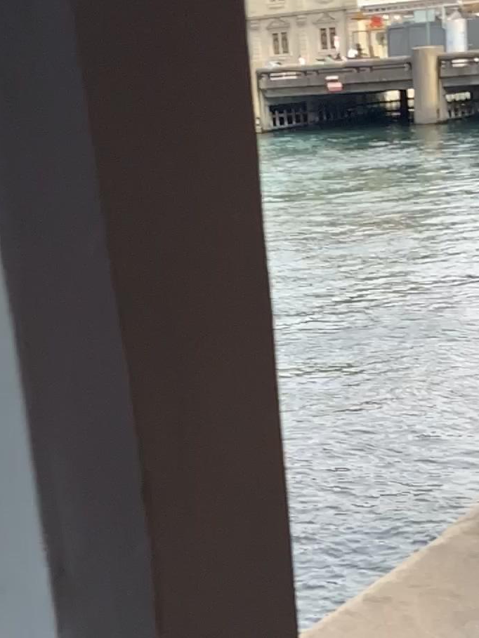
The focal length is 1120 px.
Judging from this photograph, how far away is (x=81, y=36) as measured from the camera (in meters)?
0.73

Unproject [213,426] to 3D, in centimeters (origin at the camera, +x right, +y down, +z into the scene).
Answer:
(-2, 8, 85)

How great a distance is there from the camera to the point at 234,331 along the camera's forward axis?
855 mm

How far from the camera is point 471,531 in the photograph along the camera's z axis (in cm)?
180

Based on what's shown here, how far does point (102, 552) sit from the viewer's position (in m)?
0.80

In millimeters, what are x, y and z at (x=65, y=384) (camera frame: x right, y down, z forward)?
(-118, 45, 772)

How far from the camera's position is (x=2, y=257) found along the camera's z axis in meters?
0.75

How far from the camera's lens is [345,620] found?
1574mm

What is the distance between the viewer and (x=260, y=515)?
91cm

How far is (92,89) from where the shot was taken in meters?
0.74

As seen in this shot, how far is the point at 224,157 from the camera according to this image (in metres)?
0.82

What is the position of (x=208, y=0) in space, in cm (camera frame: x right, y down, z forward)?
(-2, -22, 79)
